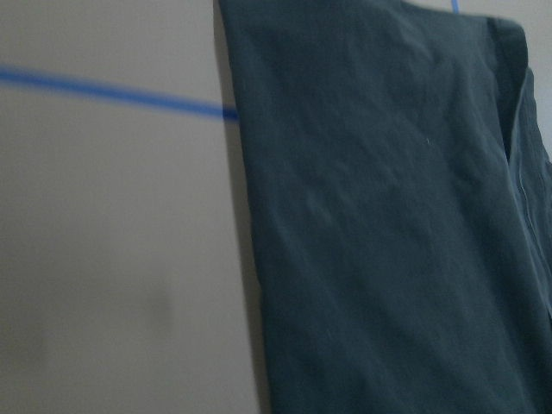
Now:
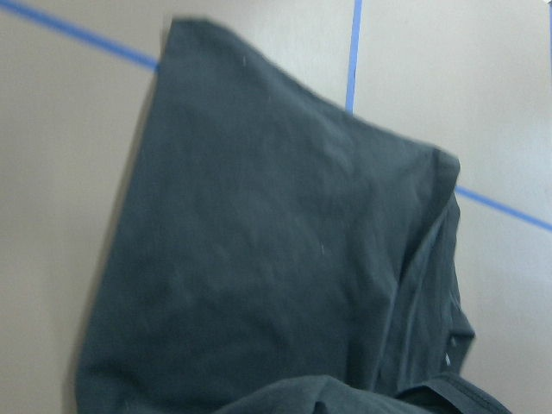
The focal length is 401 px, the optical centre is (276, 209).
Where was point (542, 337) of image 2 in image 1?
out of view
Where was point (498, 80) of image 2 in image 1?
out of view
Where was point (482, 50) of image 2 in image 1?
out of view
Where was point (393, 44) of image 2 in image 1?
out of view
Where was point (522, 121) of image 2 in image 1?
out of view
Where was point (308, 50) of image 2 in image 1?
out of view
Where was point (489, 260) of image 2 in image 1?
out of view
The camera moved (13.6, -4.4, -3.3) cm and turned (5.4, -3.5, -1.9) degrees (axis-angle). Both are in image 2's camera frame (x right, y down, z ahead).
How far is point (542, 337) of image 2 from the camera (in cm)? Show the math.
In image 1: out of view, so can't triangulate
Depth ≈ 49.6 cm
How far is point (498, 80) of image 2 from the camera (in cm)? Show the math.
In image 1: out of view, so can't triangulate
Depth ≈ 58.0 cm
